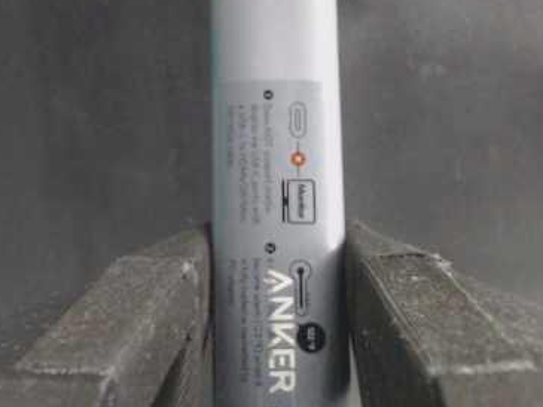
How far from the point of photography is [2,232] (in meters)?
0.335

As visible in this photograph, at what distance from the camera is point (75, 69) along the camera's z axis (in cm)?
34.5

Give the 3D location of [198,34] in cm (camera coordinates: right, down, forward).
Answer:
(-2.6, -6.1, 34.4)

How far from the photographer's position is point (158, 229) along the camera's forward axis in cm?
33.2

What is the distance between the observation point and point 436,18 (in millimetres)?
342

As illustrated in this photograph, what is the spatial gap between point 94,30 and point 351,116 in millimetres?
99

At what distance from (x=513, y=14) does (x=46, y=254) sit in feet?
0.616

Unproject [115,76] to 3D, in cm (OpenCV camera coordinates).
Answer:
(-5.6, -4.6, 34.3)

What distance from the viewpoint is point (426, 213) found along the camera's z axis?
0.329m

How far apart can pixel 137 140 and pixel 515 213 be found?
0.136 meters

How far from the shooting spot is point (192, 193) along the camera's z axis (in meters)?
0.334

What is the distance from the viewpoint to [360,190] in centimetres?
33.2

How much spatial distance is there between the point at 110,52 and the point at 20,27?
1.39 inches

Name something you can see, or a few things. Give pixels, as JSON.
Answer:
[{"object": "hub", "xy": [272, 205]}]

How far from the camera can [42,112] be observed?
1.123 feet
